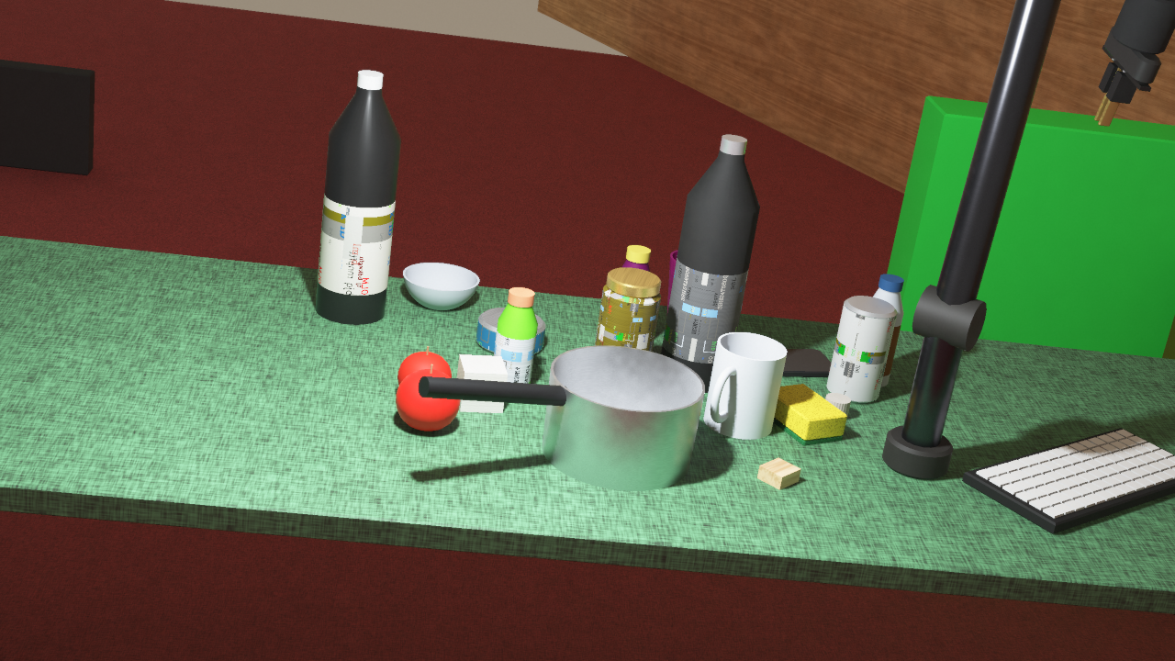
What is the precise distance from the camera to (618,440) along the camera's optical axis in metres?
1.710

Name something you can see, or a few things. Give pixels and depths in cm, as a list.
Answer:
- keyboard (1079, 479): 187.5 cm
- sponge (808, 416): 189.3 cm

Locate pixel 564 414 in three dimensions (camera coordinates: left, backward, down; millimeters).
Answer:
(25, -1733, 89)

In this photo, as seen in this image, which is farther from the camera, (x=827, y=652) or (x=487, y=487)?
(x=827, y=652)

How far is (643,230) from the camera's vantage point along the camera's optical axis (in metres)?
4.526

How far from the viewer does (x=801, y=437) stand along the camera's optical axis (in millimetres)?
1898

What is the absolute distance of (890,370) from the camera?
2.097 metres

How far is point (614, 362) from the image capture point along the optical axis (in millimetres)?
1855

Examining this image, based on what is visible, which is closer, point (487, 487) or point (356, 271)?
point (487, 487)

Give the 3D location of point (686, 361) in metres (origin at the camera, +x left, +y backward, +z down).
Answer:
(-0.120, -1.983, 0.037)

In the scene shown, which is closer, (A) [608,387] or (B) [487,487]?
(B) [487,487]

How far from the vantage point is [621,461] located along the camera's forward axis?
172.0 centimetres

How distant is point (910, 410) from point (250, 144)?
3.269 metres

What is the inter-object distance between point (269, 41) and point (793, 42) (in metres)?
1.889

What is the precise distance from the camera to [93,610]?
2.501 m

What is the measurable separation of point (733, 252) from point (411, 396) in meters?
0.431

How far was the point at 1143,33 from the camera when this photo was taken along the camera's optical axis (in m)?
2.054

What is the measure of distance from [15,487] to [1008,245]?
1949mm
